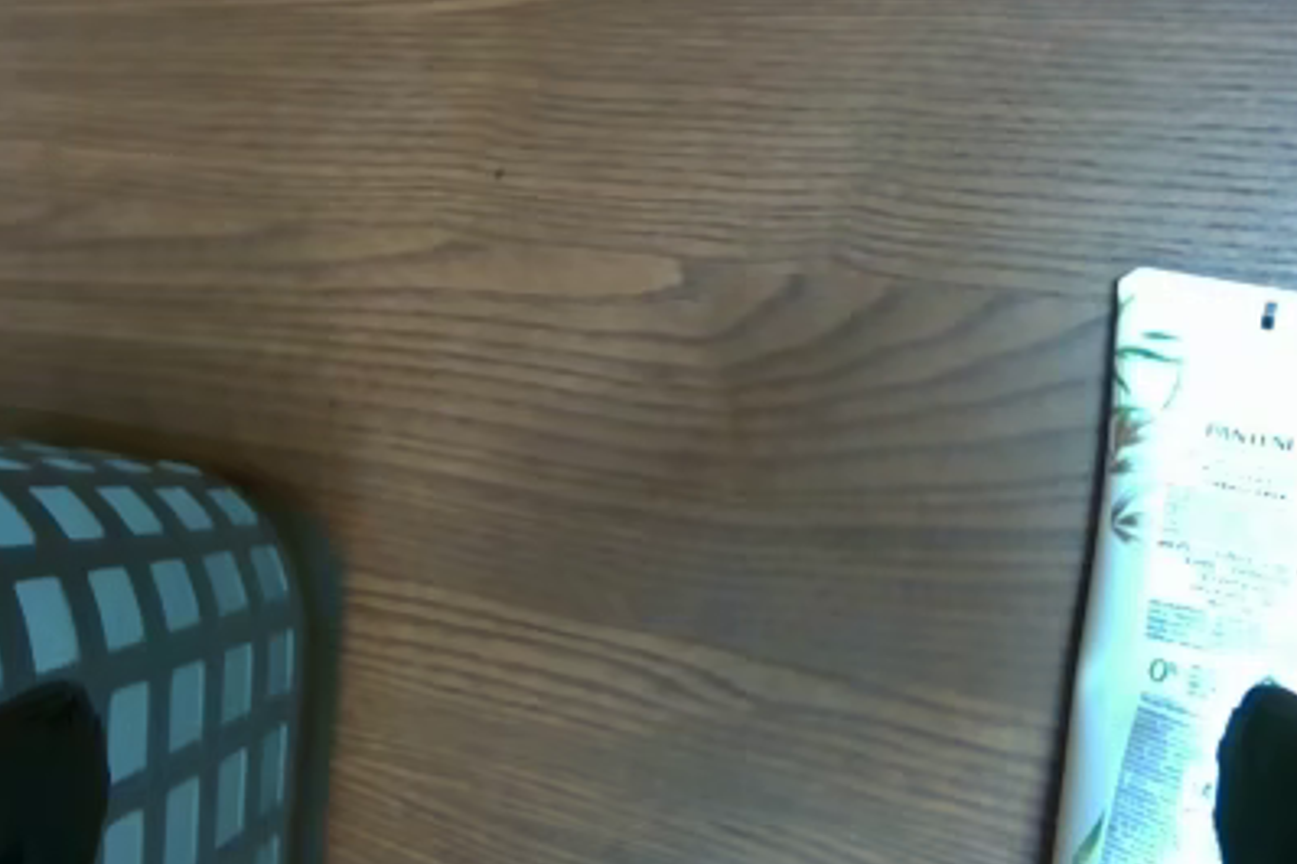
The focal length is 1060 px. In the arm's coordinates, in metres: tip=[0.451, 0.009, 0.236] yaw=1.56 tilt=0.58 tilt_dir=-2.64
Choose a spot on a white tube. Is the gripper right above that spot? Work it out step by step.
White tube: pixel (1269, 379)
Where the gripper would land: (881, 516)
Gap right in the image: about 0.103 m
Gap up in the image: about 0.041 m
Image right, in the arm's axes = (cos(yaw), sin(yaw)) = (cos(1.56), sin(1.56)) = (0.011, 1.000)
Image up, in the arm's axes = (-sin(yaw), cos(yaw)) = (-1.000, 0.011)
Move = gap right * image right + gap up * image up = 0.103 * (0.011, 1.000) + 0.041 * (-1.000, 0.011) = (-0.040, 0.103) m
Target = tip + move = (0.451, 0.009) + (-0.040, 0.103) = (0.411, 0.112) m
Length of the move = sqrt((-0.040)^2 + 0.103^2) = 0.110 m
Lined up (within 0.02 m)? 0.110 >= 0.02, so no
